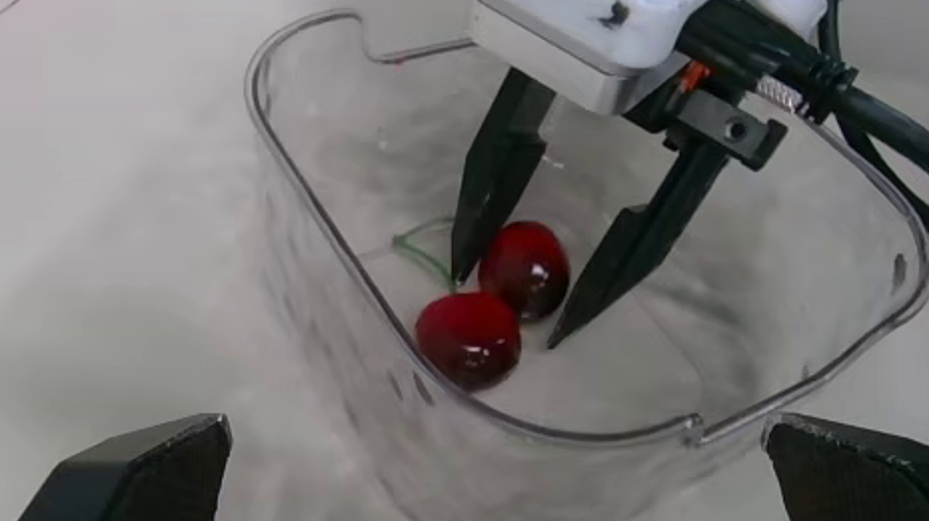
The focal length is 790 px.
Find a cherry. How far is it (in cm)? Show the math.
Location: (468, 332)
Endpoints: (436, 301), (508, 373)
Size in the image = √((508 − 436)² + (373 − 301)²) = 102 px
Actual size ≈ 3.0 cm
Depth = focal length × actual size / size in the image = 790 × 3.0 / 102 = 23.2 cm
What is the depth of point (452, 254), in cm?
25.9
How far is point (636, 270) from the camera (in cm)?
22.6
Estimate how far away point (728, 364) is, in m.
0.26
